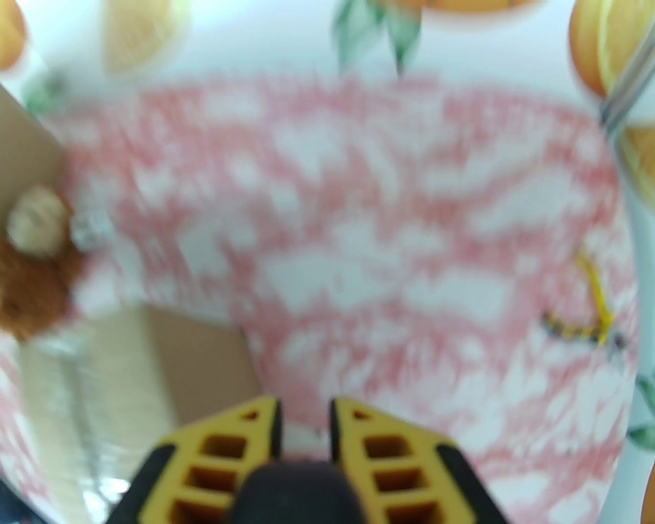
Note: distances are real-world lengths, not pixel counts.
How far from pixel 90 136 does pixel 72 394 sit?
423mm

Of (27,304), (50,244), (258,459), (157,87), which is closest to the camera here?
(258,459)

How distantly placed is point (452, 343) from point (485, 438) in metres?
0.105

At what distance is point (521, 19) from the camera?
255mm

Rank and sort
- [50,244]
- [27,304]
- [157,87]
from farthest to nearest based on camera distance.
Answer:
[157,87]
[50,244]
[27,304]

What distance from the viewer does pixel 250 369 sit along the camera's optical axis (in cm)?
27.8

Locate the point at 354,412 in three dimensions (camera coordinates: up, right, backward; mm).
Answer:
(-43, 12, -79)

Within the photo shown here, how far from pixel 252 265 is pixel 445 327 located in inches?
7.46

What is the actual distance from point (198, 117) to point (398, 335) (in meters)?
0.341

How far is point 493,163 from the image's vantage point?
324 millimetres

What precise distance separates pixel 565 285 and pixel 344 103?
1.054ft

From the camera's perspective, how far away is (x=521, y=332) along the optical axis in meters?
0.268

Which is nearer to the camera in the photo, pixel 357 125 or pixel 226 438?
pixel 226 438

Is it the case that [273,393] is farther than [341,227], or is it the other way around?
[341,227]

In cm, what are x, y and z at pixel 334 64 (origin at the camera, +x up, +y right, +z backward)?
(23.7, 3.6, -39.8)

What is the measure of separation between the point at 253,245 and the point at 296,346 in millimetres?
105

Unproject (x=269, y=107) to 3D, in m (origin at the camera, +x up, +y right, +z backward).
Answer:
(0.166, -0.044, -0.381)

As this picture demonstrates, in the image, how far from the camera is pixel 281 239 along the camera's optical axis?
32.7 centimetres

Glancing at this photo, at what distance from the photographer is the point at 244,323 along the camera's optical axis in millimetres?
307

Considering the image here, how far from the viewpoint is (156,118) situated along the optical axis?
40.4 centimetres

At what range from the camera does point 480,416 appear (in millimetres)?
251

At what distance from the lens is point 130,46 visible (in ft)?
1.226

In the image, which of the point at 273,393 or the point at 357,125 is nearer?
the point at 273,393
